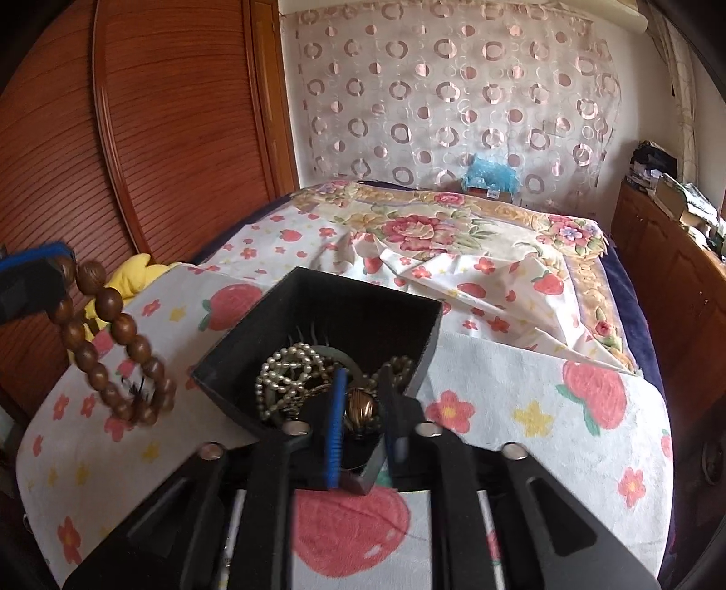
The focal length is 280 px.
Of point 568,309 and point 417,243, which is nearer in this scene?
point 568,309

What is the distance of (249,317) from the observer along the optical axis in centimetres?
19.5

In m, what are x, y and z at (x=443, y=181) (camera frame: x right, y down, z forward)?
(0.579, -0.875, 1.774)

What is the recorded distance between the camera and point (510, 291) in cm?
64.9

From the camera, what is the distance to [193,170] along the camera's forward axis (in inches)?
31.34

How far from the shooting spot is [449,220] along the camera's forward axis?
1024 millimetres

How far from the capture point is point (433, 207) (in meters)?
1.11

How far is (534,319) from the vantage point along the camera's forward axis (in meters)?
0.52

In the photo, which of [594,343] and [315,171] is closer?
[594,343]

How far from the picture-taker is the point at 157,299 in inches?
12.73

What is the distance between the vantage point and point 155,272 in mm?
548

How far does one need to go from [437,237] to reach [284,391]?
87.0 centimetres

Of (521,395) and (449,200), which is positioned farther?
(449,200)

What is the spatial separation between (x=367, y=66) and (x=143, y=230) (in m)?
1.72

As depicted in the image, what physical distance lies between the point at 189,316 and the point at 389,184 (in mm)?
1294

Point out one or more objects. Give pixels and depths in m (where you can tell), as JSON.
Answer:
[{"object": "black open box", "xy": [318, 309], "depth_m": 0.237}, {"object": "pearl necklace", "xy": [286, 368]}, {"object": "brown striped bead", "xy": [361, 406]}, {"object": "wooden wardrobe", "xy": [159, 136], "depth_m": 0.608}]

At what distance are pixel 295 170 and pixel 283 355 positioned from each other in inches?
89.33

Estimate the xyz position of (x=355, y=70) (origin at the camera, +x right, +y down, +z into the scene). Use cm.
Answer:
(-4.3, -162.5, 141.7)
